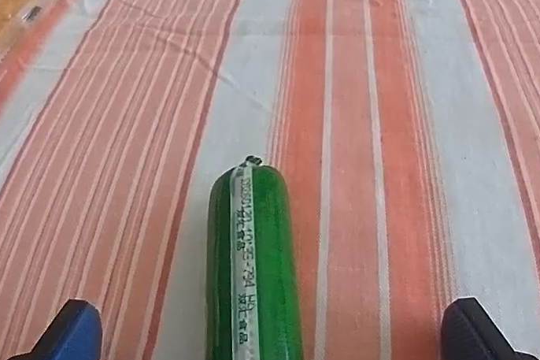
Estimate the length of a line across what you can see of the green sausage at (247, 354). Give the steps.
Physical size ≈ 2.2 cm
Edge pixels: (205, 354), (303, 354)
Size in pixels = 303 - 205 = 98 px
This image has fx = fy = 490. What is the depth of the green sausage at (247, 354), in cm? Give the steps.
Distance from the camera = focal length * physical size / size in pixels = 490 * 2.2 / 98 = 11.0 cm
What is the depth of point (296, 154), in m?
0.16
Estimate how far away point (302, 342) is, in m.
0.11
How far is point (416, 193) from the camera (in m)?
0.15
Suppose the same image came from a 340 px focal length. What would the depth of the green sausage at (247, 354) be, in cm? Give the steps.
Distance from the camera = focal length * physical size / size in pixels = 340 * 2.2 / 98 = 7.6 cm
